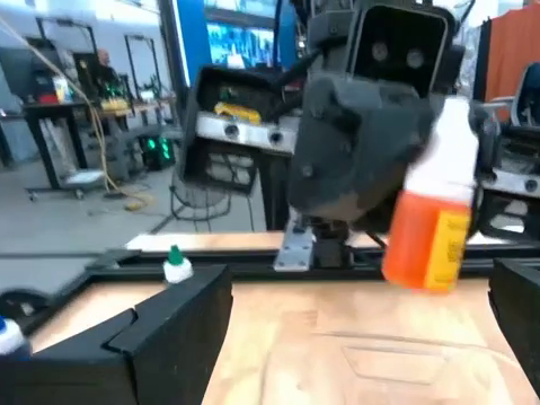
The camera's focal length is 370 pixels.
Shift needed to aim at the orange bottle, excluding any forward motion?
(A) right: 1.5 cm and down: 2.6 cm
(B) right: 1.5 cm and up: 2.6 cm

B

distance camera the orange bottle
(A) 14.1 cm
(B) 8.4 cm
(C) 5.0 cm
(D) 23.9 cm

B

